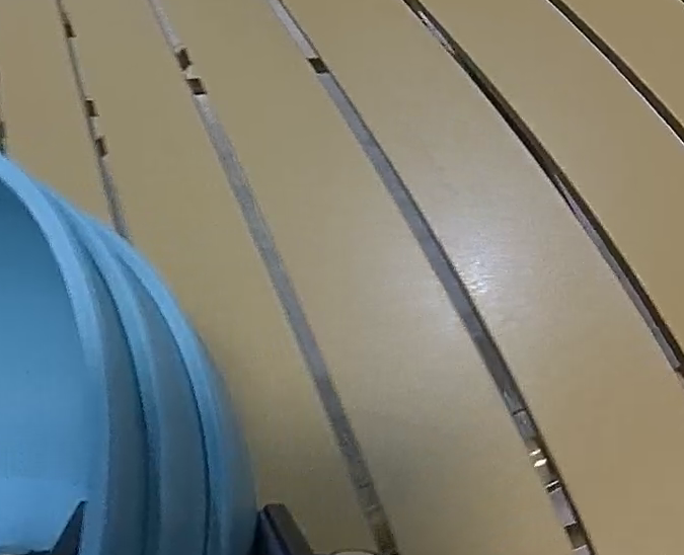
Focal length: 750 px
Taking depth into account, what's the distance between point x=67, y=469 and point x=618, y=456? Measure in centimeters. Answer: 16.1
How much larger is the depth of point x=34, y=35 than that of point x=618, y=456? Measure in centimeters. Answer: 20.8
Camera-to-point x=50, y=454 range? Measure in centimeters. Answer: 15.8
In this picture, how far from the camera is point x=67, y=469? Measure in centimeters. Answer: 15.7
